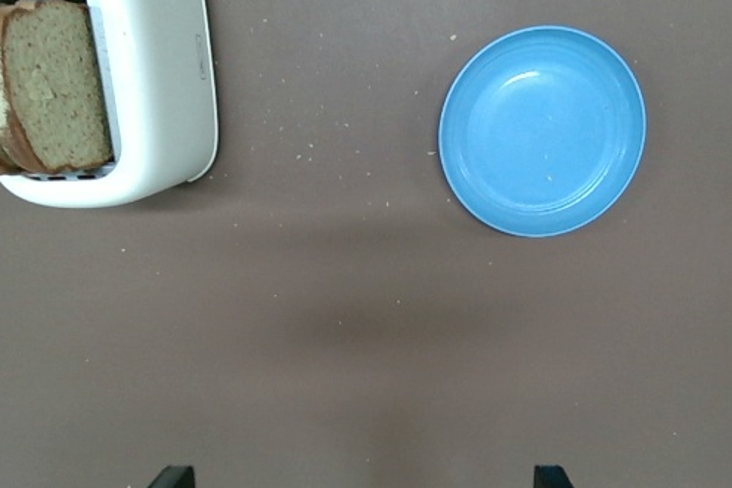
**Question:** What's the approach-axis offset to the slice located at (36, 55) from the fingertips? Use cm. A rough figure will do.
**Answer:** 20

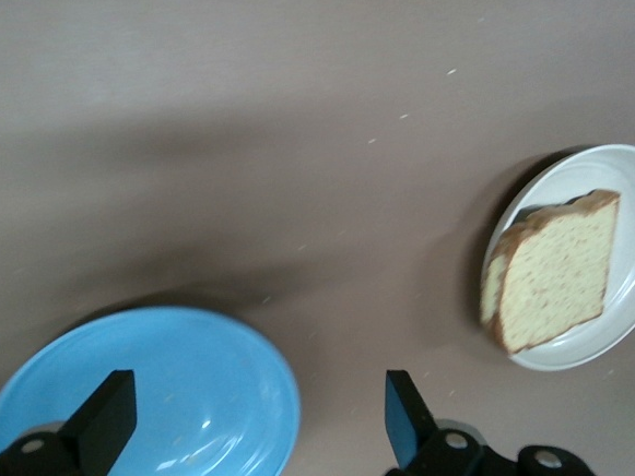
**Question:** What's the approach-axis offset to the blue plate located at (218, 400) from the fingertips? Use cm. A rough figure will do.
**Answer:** 14

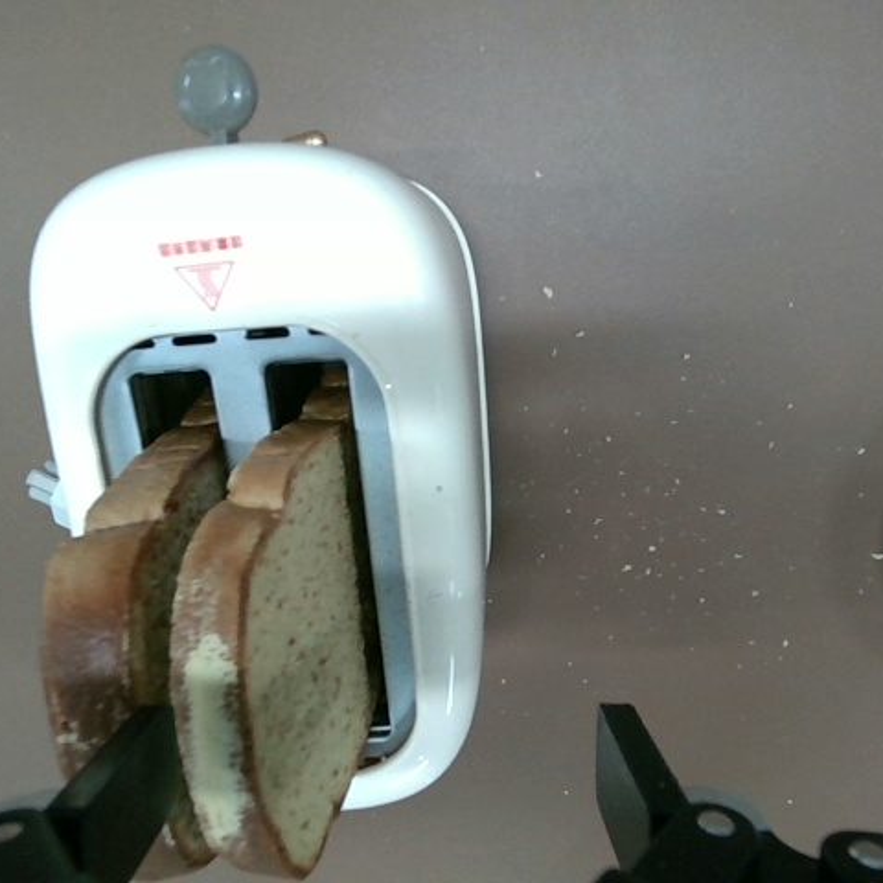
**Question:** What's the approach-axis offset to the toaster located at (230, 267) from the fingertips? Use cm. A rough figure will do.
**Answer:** 4

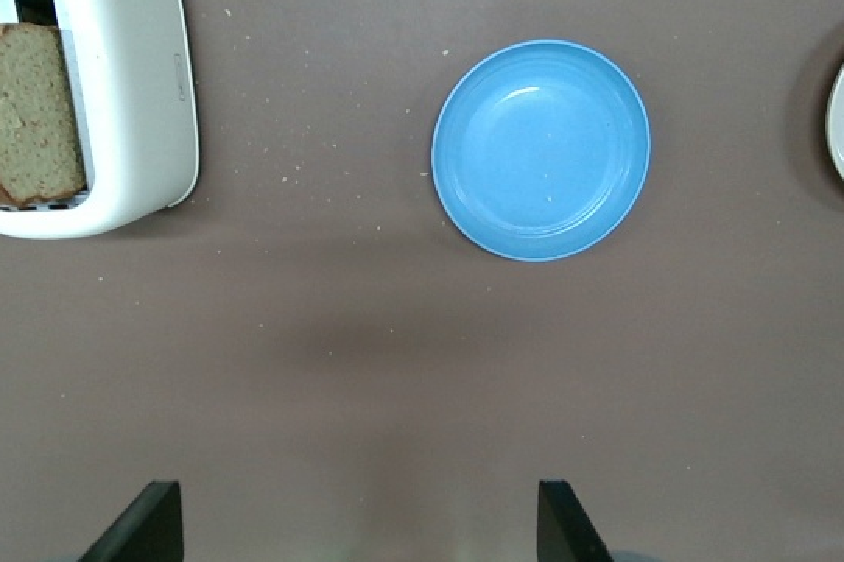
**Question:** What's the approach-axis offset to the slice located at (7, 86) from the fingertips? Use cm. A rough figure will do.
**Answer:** 20

